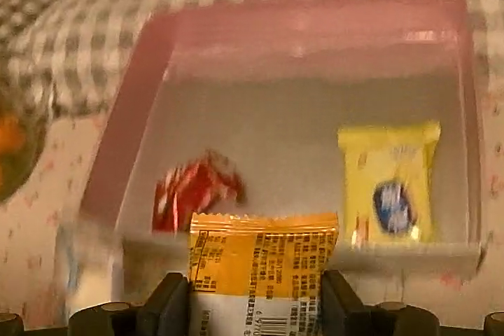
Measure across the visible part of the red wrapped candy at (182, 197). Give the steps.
True size: about 6.0 cm
Opposite edges: (153, 213), (235, 170)
Size in pixels = sqrt((235 - 153)^2 + (213 - 170)^2) = 93 px
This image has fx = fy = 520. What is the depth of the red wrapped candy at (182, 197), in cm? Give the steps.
Depth = focal length * true size / size in pixels = 520 * 6.0 / 93 = 33.5 cm
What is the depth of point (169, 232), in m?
0.302
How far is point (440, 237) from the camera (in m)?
0.292
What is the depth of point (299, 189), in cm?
33.6
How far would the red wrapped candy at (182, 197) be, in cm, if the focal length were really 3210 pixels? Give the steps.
Depth = focal length * true size / size in pixels = 3210 * 6.0 / 93 = 207.1 cm
